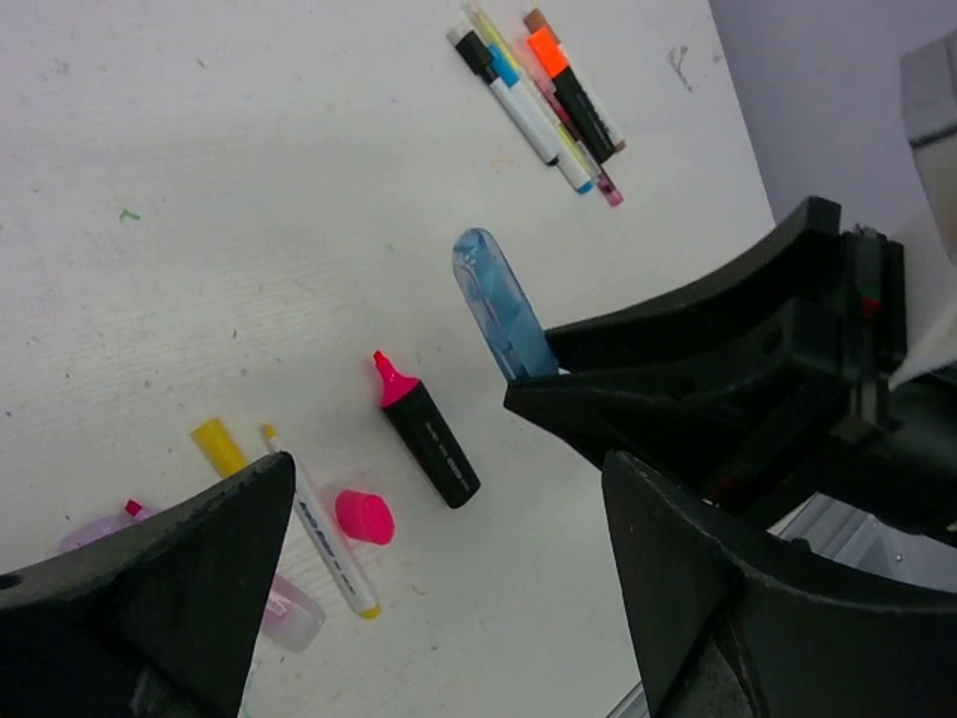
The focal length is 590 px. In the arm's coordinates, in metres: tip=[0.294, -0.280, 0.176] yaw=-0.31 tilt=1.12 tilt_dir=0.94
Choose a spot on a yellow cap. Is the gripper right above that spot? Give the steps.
Yellow cap: pixel (211, 437)
Going straight down, the gripper lands at: (279, 463)
Offset right in the image ≈ -0.032 m
Offset up in the image ≈ 0.012 m
Image right, in the arm's axes = (cos(yaw), sin(yaw)) = (cos(-0.31), sin(-0.31)) = (0.952, -0.305)
Image up, in the arm's axes = (-sin(yaw), cos(yaw)) = (0.305, 0.952)
Move = offset right × image right + offset up × image up = -0.032 × (0.952, -0.305) + 0.012 × (0.305, 0.952) = (-0.027, 0.021) m
New position = tip + move = (0.294, -0.280) + (-0.027, 0.021) = (0.267, -0.259) m
Distance to move = √((-0.027)² + 0.021²) = 0.034 m
Lined up (within 0.02 m)? 0.034 ≥ 0.02, so no
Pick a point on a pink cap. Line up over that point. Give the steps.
Pink cap: pixel (364, 515)
Going straight down, the gripper lands at: (279, 463)
Offset right in the image ≈ 0.034 m
Offset up in the image ≈ -0.024 m
Image right, in the arm's axes = (cos(yaw), sin(yaw)) = (cos(-0.31), sin(-0.31)) = (0.952, -0.305)
Image up, in the arm's axes = (-sin(yaw), cos(yaw)) = (0.305, 0.952)
Move = offset right × image right + offset up × image up = 0.034 × (0.952, -0.305) + (-0.024) × (0.305, 0.952) = (0.025, -0.033) m
New position = tip + move = (0.294, -0.280) + (0.025, -0.033) = (0.319, -0.313) m
Distance to move = √(0.025² + (-0.033)²) = 0.041 m
Lined up before moving (within 0.02 m)? 0.041 ≥ 0.02, so no
